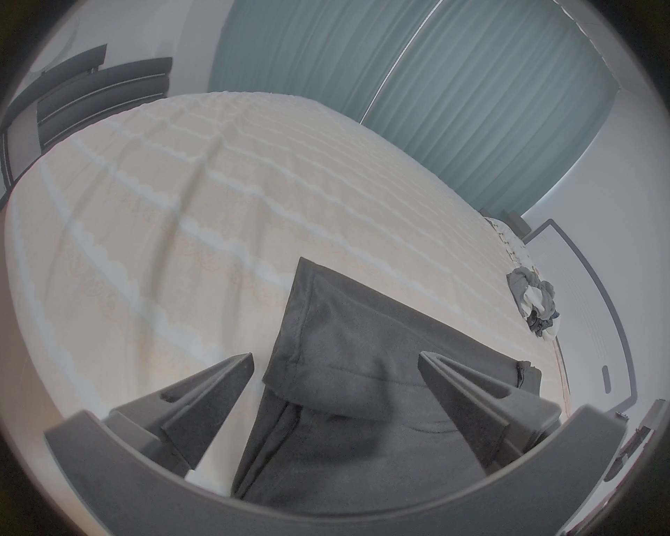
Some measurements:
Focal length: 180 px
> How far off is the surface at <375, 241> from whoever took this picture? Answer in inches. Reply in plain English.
Roughly 9.1in.
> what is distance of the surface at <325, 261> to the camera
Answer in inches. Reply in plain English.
I'd say 6.8in.
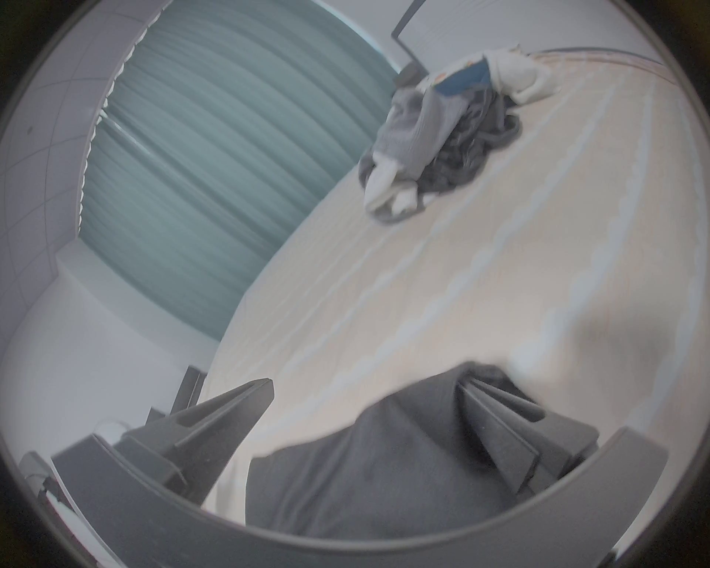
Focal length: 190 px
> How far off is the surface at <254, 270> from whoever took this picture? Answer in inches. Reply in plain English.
Roughly 67.5in.
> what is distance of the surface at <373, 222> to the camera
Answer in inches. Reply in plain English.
I'd say 13.3in.
